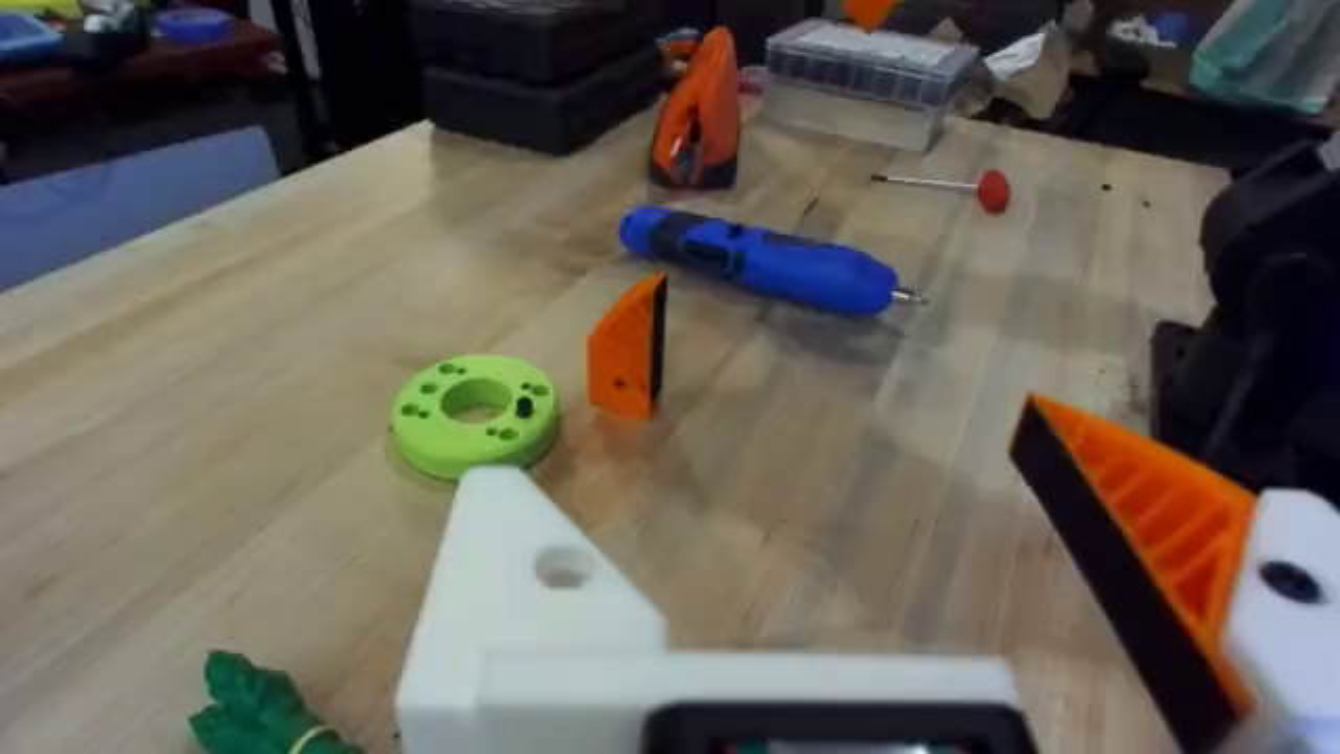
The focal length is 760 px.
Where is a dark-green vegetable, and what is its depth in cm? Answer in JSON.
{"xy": [250, 702], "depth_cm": 26.6}
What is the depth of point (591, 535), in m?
0.37
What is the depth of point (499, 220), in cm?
62.5
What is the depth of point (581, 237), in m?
0.61
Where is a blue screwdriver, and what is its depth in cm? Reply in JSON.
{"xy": [765, 256], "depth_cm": 52.6}
